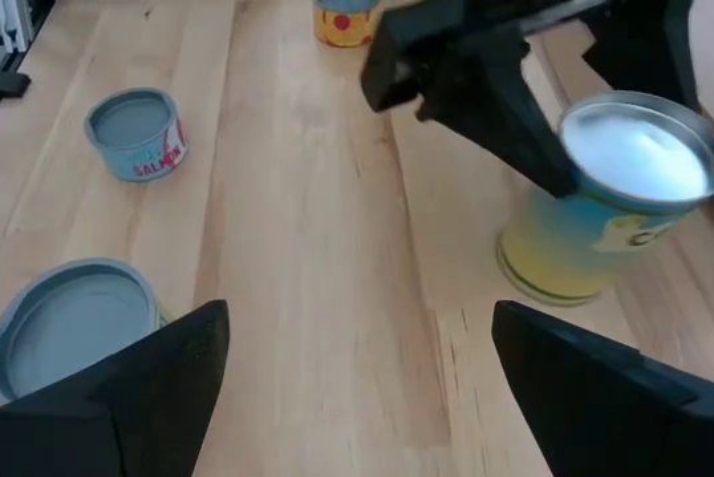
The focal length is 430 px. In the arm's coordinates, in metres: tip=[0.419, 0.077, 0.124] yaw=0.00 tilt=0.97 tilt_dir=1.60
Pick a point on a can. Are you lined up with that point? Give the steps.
Can: at (641, 145)
Going straight down, the gripper lands at: (361, 428)
Offset right in the picture ≈ 0.126 m
Offset up in the picture ≈ 0.095 m
Picture right, in the arm's axes = (cos(yaw), sin(yaw)) = (cos(0.00), sin(0.00)) = (1.000, 0.000)
Picture up, in the arm's axes = (-sin(yaw), cos(yaw)) = (0.000, 1.000)
Move = offset right × picture right + offset up × picture up = 0.126 × (1.000, 0.000) + 0.095 × (0.000, 1.000) = (0.126, 0.095) m
Goal = tip + move = (0.419, 0.077) + (0.126, 0.095) = (0.545, 0.172) m
Length of the move = √(0.126² + 0.095²) = 0.158 m
Lined up (within 0.02 m)? 0.158 ≥ 0.02, so no
